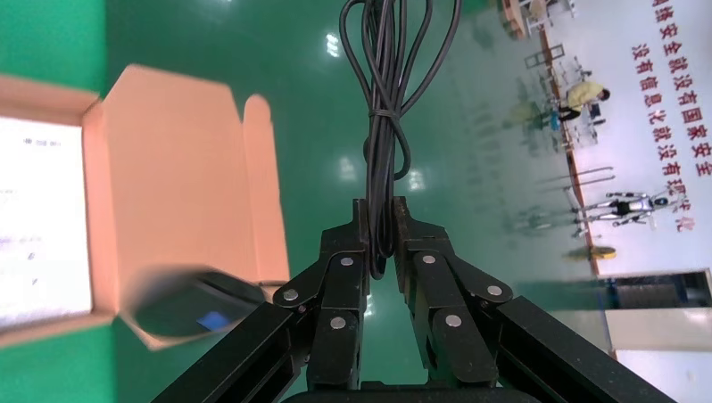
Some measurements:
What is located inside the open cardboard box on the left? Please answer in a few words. A flat white item with faint markings
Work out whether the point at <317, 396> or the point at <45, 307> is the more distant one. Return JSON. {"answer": "point at <45, 307>"}
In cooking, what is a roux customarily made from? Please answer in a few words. Flour and fat
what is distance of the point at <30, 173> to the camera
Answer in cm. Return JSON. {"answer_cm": 40.0}
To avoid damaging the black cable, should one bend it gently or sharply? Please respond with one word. Gently
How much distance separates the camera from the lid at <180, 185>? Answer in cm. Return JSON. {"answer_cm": 47.3}
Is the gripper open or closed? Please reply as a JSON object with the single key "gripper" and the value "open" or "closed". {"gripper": "closed"}
